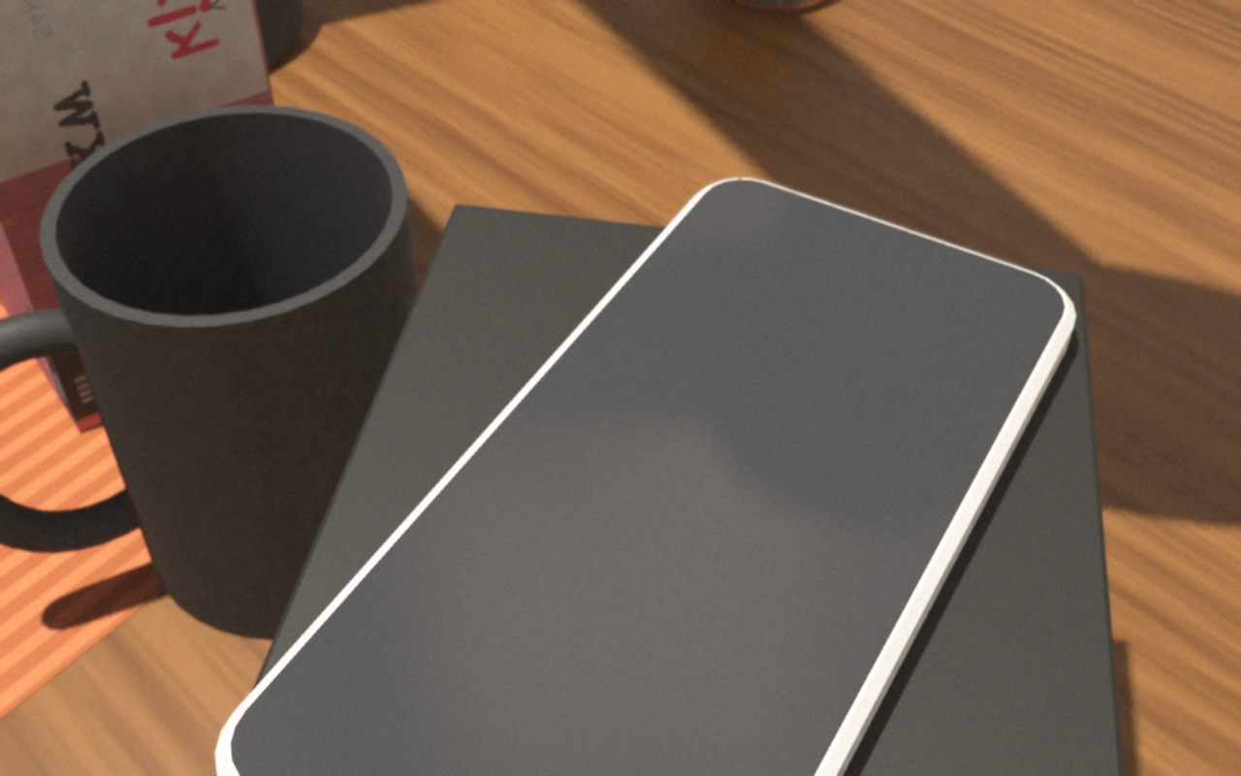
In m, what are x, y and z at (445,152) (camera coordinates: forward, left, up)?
(0.483, 0.059, 0.079)

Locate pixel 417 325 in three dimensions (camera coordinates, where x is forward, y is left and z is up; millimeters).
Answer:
(245, 34, 11)

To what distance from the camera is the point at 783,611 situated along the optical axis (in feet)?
0.633

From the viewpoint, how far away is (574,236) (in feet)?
0.862

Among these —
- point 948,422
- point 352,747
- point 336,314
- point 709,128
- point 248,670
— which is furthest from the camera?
point 709,128

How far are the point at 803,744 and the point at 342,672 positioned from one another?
0.059 metres

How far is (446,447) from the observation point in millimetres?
225

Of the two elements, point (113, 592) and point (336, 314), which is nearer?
point (336, 314)

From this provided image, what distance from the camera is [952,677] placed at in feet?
0.641

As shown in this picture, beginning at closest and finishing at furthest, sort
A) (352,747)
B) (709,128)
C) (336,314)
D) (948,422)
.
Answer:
(352,747)
(948,422)
(336,314)
(709,128)

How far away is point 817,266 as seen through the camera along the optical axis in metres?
0.244

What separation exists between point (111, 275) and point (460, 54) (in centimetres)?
23.1

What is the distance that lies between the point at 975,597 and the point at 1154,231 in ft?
0.943

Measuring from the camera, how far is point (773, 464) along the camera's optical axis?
0.212 meters

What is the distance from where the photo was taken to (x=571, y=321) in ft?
0.808

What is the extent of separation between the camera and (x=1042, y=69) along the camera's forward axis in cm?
52.2

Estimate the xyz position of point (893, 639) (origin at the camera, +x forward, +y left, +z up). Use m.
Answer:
(0.190, -0.036, -0.033)

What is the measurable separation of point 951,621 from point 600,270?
91mm

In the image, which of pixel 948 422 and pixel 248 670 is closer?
pixel 948 422

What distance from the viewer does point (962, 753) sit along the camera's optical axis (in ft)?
0.614

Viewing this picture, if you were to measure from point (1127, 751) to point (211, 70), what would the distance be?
0.265 meters

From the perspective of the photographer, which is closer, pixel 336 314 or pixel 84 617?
pixel 336 314

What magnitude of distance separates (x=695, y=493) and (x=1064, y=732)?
0.059 m
